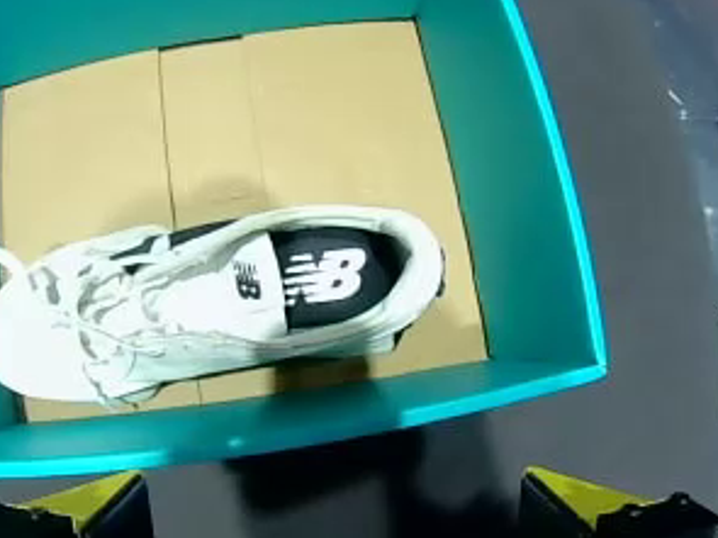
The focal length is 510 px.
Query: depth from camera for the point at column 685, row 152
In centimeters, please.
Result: Approx. 44.8 cm.
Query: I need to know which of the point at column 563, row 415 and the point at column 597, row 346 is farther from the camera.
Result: The point at column 563, row 415.
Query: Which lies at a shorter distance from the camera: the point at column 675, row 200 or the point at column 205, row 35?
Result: The point at column 205, row 35.
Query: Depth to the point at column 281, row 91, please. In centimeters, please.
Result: Approx. 37.5 cm.
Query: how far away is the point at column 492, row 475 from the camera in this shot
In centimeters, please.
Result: Approx. 36.4 cm.
